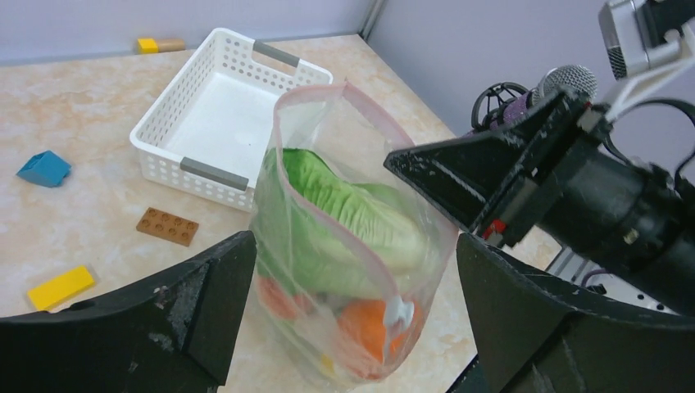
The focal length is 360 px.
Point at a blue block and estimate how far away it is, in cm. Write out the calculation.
Location: (44, 171)
Edges: (35, 183), (56, 155)
Size in the image = sqrt((56 - 35)^2 + (183 - 155)^2) = 35 px
True size: about 3.9 cm
Distance = focal length * true size / size in the image = 360 * 3.9 / 35 = 40.1 cm
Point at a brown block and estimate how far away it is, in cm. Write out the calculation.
Location: (160, 224)
Edges: (142, 218), (193, 235)
Size in the image = sqrt((193 - 142)^2 + (235 - 218)^2) = 54 px
True size: about 6.3 cm
Distance = focal length * true size / size in the image = 360 * 6.3 / 54 = 42.0 cm
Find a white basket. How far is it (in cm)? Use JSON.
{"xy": [201, 133], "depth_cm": 55.0}
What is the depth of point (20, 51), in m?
0.515
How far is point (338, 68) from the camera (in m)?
0.797
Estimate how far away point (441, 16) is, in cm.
80.0
